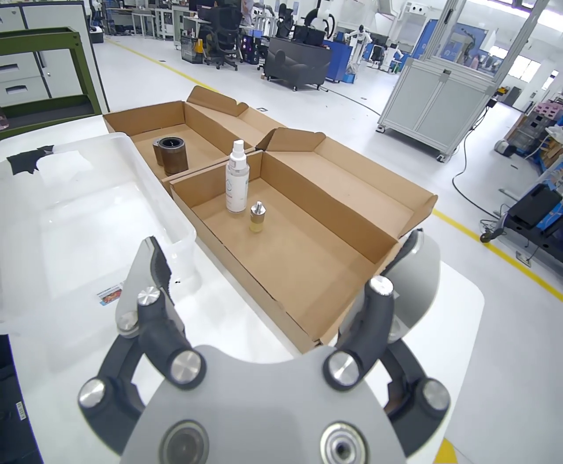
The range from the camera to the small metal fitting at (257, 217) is 36 cm.
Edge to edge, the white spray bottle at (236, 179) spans 4 cm.
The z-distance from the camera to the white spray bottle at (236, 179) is 35 cm.
